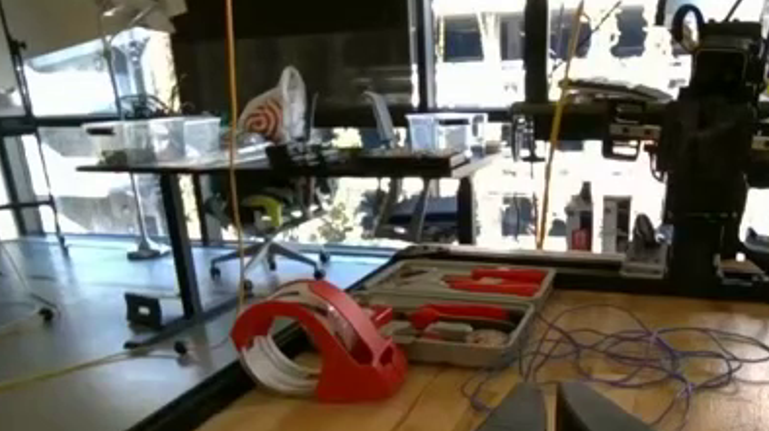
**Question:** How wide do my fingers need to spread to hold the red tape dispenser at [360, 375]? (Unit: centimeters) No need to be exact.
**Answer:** 9 cm or so.

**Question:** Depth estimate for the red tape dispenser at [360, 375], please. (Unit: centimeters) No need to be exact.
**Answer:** About 51 cm from the camera.

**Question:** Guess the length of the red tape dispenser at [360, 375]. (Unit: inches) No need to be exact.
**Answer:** Roughly 5 in.

